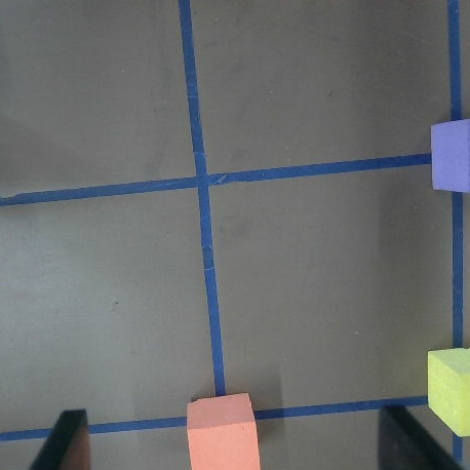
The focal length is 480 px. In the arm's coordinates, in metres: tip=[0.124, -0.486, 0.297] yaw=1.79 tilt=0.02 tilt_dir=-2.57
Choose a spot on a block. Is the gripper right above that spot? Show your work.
Block: pixel (221, 428)
Going straight down, the gripper lands at: (211, 280)
Offset right in the picture ≈ 0.005 m
Offset up in the picture ≈ -0.120 m
Picture right, in the arm's axes = (cos(yaw), sin(yaw)) = (cos(1.79), sin(1.79)) = (-0.217, 0.976)
Picture up, in the arm's axes = (-sin(yaw), cos(yaw)) = (-0.976, -0.217)
Move = offset right * picture right + offset up * picture up = 0.005 * (-0.217, 0.976) + (-0.120) * (-0.976, -0.217) = (0.116, 0.031) m
New position = tip + move = (0.124, -0.486) + (0.116, 0.031) = (0.240, -0.455) m
Distance to move = sqrt(0.116^2 + 0.031^2) = 0.120 m
Lined up (within 0.02 m)? 0.120 >= 0.02, so no
